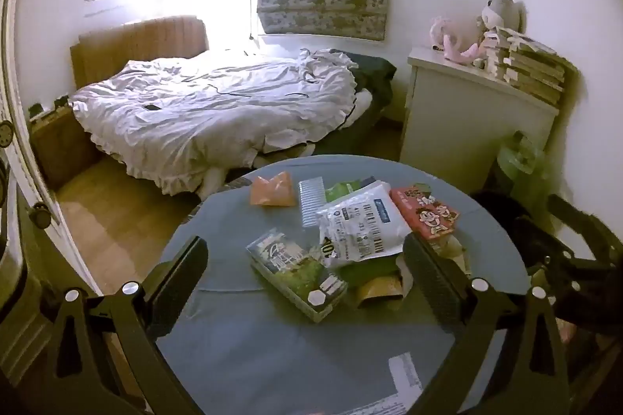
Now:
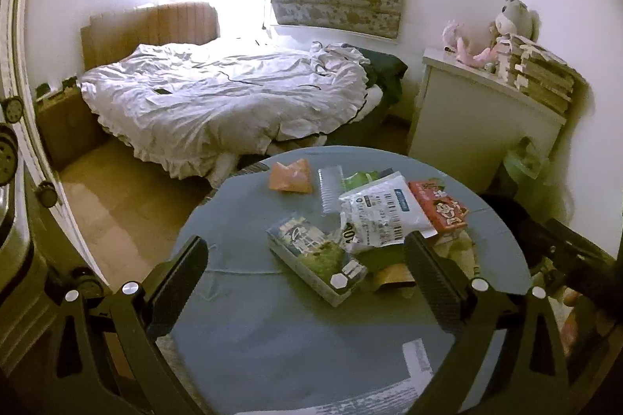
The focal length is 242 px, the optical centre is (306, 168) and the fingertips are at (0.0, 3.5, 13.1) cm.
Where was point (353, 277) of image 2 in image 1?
[331, 293]
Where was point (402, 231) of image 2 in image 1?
[383, 243]
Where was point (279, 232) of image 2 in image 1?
[257, 249]
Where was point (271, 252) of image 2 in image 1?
[252, 269]
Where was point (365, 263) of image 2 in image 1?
[345, 278]
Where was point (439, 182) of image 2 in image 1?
[424, 188]
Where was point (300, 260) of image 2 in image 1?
[278, 277]
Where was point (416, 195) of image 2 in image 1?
[398, 204]
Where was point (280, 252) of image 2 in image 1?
[260, 268]
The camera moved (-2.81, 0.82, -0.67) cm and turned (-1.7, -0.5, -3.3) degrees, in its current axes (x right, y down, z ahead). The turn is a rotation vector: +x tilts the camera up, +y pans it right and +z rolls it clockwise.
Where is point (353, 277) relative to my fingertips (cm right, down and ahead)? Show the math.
In image 1: (331, 293)
Lens distortion: too large to triangulate
Estimated depth: about 23.5 cm
Right of the camera: about 5.0 cm
Down from the camera: about 11.5 cm
From the fingertips = (right, down, depth) - fingertips = (5.0, 11.5, 23.5) - (0.0, 3.5, 13.1) = (5.0, 8.0, 10.4) cm
If I closed now, would that point be between the fingertips? no
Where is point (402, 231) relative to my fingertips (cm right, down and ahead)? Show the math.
In image 1: (383, 243)
Lens distortion: too large to triangulate
Estimated depth: about 25.3 cm
Right of the camera: about 11.0 cm
Down from the camera: about 7.2 cm
From the fingertips = (right, down, depth) - fingertips = (11.0, 7.2, 25.3) - (0.0, 3.5, 13.1) = (11.0, 3.7, 12.2) cm
If I closed now, would that point be between the fingertips? no
